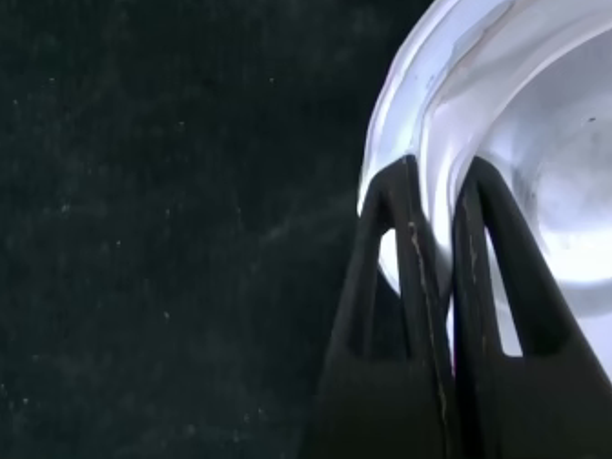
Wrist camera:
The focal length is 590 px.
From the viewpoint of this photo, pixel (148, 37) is 10.2 cm away.
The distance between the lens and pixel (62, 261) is 11.9 cm.
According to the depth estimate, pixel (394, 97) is 10.7 cm from the camera.
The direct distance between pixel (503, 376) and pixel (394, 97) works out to 5.6 cm.
